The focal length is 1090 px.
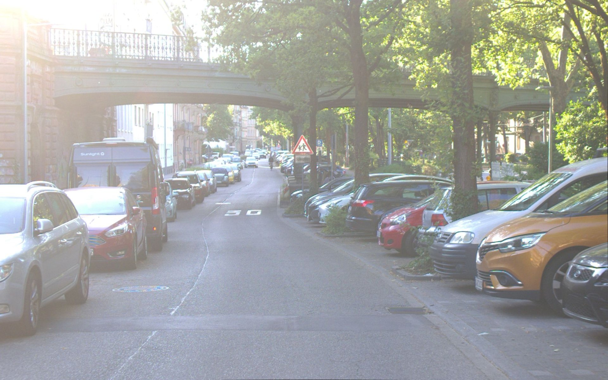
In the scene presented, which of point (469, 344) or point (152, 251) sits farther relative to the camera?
point (152, 251)

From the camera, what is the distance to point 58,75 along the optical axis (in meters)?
43.5

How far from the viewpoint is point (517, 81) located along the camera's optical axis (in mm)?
53503

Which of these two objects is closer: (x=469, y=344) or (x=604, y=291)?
(x=604, y=291)

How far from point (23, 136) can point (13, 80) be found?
204 centimetres

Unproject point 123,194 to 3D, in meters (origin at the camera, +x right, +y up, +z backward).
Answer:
(-3.30, -0.15, -20.02)

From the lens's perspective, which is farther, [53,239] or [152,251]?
[152,251]

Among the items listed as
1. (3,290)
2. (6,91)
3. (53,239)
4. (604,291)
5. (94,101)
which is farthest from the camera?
(94,101)

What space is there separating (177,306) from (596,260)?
205 inches

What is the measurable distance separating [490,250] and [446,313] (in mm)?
916

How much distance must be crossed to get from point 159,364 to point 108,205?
11.1 m

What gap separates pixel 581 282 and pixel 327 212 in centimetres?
2228

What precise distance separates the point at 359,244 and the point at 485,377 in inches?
694

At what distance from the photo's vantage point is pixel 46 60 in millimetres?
42049

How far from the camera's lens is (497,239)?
12.2 m

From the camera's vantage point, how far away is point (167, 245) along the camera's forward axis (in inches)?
960

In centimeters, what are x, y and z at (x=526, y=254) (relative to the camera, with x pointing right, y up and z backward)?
(239, -73, -1155)

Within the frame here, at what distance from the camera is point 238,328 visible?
1108 cm

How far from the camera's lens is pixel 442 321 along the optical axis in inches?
461

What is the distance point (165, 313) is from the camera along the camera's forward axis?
484 inches

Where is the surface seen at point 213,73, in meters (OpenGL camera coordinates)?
(-3.97, 5.00, -48.65)

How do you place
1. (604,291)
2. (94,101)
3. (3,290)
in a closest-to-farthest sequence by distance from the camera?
1. (604,291)
2. (3,290)
3. (94,101)

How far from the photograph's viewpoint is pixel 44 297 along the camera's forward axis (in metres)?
10.8
